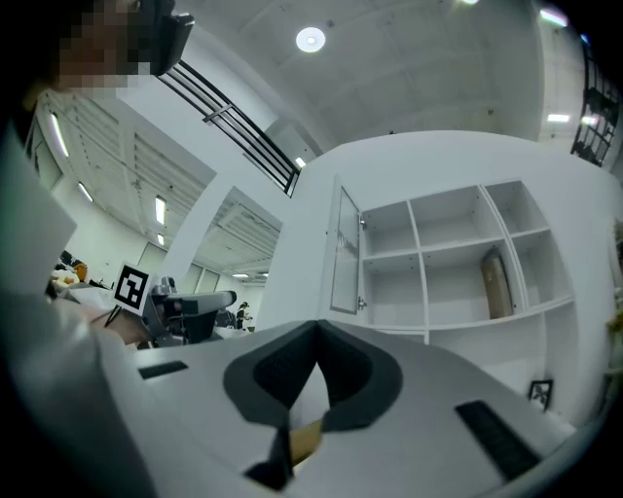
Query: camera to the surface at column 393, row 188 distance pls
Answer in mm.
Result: ~1097 millimetres
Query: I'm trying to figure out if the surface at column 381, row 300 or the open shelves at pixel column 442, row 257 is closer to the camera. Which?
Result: The open shelves at pixel column 442, row 257
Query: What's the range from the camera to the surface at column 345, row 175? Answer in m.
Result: ~1.584 metres
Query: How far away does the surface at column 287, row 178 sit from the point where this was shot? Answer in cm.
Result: ~240.4 centimetres
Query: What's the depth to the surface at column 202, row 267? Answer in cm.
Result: ~537.8 centimetres
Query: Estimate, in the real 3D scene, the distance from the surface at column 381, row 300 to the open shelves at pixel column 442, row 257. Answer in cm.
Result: ~39.2 centimetres
